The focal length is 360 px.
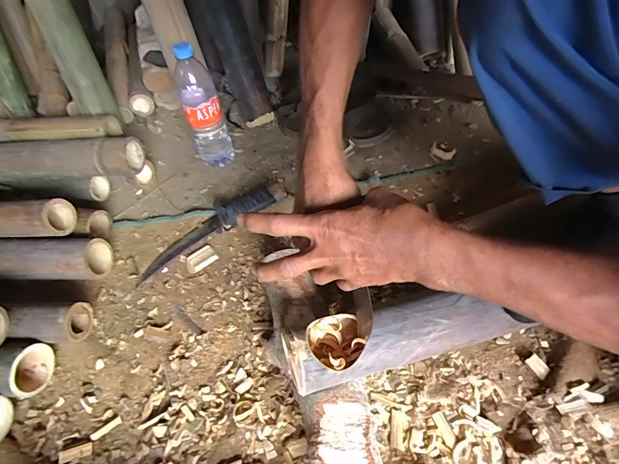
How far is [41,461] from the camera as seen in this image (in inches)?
17.06

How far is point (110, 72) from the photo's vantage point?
2.619 ft

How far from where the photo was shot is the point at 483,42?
228mm

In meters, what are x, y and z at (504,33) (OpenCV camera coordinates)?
(0.117, -0.120, 0.214)

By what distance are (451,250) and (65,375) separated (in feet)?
1.772

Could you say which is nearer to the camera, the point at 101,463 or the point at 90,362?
the point at 101,463

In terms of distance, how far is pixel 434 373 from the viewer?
460mm

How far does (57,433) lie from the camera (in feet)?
1.494

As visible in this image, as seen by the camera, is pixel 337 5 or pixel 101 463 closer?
pixel 337 5

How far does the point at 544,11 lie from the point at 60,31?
0.731 m

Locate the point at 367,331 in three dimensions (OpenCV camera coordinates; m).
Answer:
(0.064, 0.109, 0.389)

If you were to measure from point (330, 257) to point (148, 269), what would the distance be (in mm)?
390

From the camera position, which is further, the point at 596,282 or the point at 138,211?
the point at 138,211

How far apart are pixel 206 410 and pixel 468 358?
1.148 feet

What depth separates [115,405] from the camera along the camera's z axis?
47.1 centimetres

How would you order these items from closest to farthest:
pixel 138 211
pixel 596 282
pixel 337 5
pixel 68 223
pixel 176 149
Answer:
1. pixel 596 282
2. pixel 337 5
3. pixel 68 223
4. pixel 138 211
5. pixel 176 149

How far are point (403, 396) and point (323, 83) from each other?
382 millimetres

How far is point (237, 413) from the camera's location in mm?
448

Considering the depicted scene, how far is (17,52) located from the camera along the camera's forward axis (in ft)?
2.876

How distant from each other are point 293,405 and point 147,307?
27.4 cm

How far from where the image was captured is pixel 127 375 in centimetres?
49.1

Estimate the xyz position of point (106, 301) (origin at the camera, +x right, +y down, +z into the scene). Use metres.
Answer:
(-0.320, 0.109, 0.560)

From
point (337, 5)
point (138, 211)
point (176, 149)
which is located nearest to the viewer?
point (337, 5)
